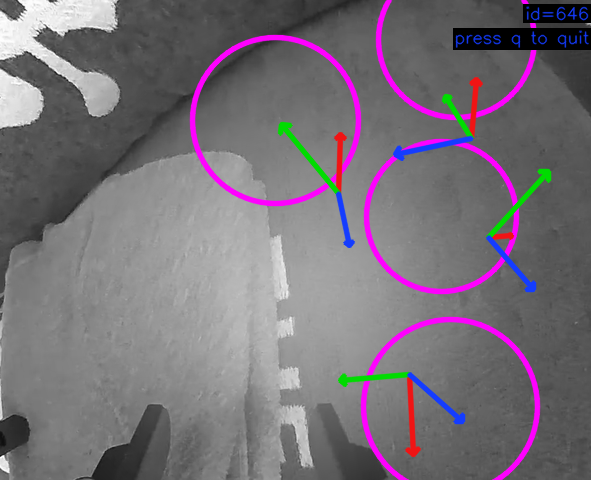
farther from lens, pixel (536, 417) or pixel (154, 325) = pixel (154, 325)
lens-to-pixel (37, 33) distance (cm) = 13.8
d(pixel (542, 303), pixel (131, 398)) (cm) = 17.4
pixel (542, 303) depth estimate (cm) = 11.8
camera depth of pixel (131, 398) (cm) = 14.5
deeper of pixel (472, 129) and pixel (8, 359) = pixel (8, 359)
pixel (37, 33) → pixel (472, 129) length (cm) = 20.8
